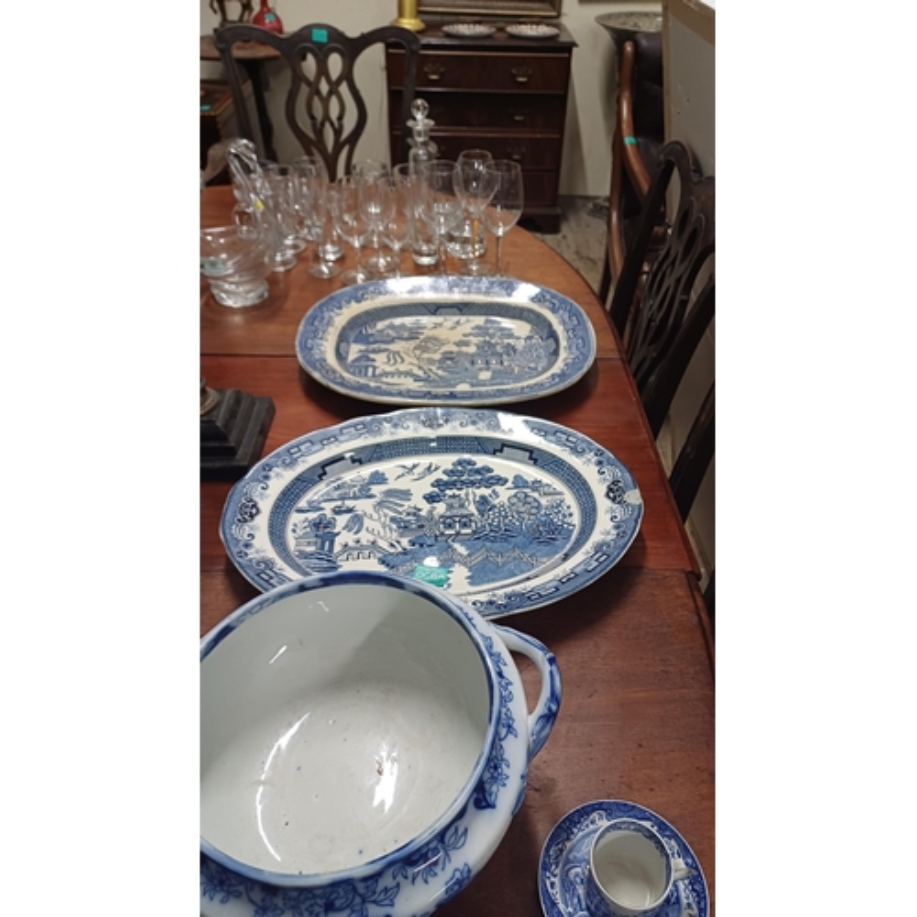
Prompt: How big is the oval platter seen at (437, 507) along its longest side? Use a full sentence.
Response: The overall length of the oval platter seen at (437, 507) works out to 0.46 metres.

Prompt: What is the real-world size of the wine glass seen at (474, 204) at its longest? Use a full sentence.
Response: In the real world, the longest dimension of the wine glass seen at (474, 204) is about 0.19 metres.

